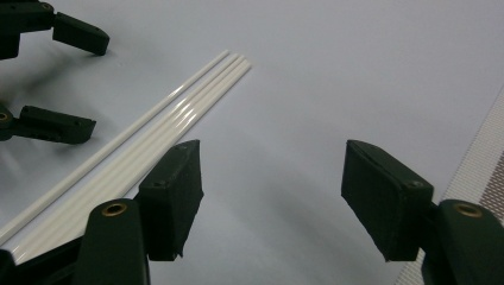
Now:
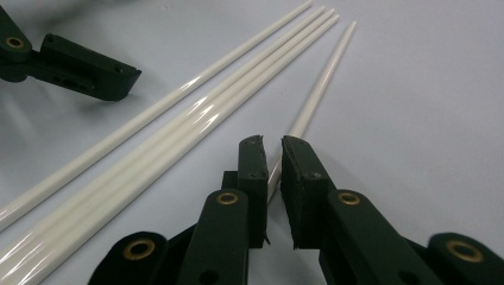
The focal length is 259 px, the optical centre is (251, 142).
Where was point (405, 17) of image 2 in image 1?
[297, 56]
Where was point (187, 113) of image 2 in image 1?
[131, 148]
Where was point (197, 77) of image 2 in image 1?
[138, 121]
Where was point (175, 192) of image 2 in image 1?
hidden
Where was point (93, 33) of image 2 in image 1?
[65, 91]
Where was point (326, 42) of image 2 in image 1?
[236, 82]
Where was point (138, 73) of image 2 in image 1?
[93, 123]
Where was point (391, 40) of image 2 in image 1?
[284, 77]
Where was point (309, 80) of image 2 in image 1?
[220, 114]
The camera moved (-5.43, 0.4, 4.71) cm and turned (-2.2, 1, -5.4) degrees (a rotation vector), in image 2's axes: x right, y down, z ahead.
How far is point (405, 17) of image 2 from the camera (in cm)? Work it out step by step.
In image 1: (297, 56)
Lens distortion: small
Corrected for the turn = (297, 56) rotated by (2.2, -1, 5.4) degrees = (301, 50)
Parallax in x = 301 - 405 = -104 px
Pixels from centre = 301 - 251 = 50 px
Depth = (focal length · move right - pixels from centre · move ahead) / parallax = (259 · (-5.43) - 50 · 4.71) / (-104) = (-1406.37 - 235.5) / (-104) = -1641.87 / (-104) = 15.8 cm
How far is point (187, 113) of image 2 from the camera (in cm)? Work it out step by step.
In image 1: (131, 148)
Lens distortion: small
Corrected for the turn = (131, 148) rotated by (2.2, -1, 5.4) degrees = (126, 126)
Parallax in x = 126 - 187 = -61 px
Pixels from centre = 126 - 251 = -125 px
Depth = (focal length · move right - pixels from centre · move ahead) / parallax = (259 · (-5.43) - (-125) · 4.71) / (-61) = (-1406.37 - (-588.75)) / (-61) = -817.62 / (-61) = 13.4 cm
